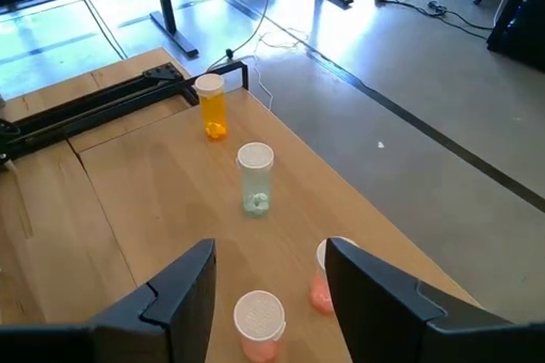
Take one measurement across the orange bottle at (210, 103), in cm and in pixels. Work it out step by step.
Physical span ≈ 6.5 cm
Opposite edges: (208, 73), (213, 139)
Span in pixels = √((213 - 208)² + (139 - 73)²) = 66 px
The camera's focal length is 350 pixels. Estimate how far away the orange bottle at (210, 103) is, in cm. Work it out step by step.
Distance = focal length · physical span / span in pixels = 350 · 6.5 / 66 = 34.5 cm
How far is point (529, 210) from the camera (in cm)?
144.2
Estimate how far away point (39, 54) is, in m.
2.46
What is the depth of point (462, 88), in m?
1.99
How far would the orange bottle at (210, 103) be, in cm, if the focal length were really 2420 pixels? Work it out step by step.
Distance = focal length · physical span / span in pixels = 2420 · 6.5 / 66 = 238.3 cm
